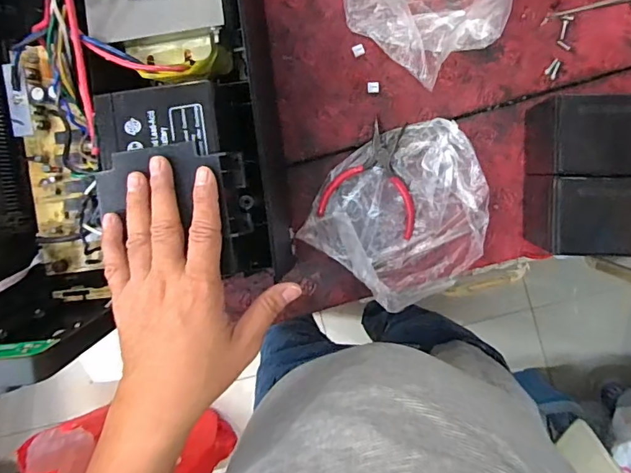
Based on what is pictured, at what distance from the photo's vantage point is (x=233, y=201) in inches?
13.98

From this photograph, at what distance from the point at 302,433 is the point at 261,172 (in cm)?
20.5

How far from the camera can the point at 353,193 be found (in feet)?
1.53

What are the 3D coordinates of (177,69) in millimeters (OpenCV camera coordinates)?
(-117, -143, 388)

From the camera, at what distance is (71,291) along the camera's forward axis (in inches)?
20.48

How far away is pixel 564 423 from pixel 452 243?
834mm

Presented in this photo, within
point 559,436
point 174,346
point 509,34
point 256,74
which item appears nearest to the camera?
point 174,346

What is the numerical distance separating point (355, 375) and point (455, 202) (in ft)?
0.61

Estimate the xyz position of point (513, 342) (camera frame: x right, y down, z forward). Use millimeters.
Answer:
(555, 288, 1302)

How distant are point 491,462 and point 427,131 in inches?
11.13

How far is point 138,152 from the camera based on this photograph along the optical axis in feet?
1.15

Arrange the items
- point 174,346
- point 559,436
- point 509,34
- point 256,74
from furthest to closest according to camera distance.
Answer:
point 559,436 → point 509,34 → point 256,74 → point 174,346

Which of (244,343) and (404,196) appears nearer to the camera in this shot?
(244,343)

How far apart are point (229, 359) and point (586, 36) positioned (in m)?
0.43

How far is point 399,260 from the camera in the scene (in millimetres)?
462

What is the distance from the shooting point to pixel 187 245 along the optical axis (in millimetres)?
339

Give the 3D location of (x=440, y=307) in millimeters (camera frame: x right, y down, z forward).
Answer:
(342, 186, 1262)

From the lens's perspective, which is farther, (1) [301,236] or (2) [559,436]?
(2) [559,436]

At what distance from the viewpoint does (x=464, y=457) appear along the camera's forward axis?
13.88 inches

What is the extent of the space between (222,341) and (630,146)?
40.8cm

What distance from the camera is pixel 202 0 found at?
0.36 m

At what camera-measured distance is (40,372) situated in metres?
0.34

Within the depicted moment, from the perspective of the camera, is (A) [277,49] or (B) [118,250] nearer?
(B) [118,250]
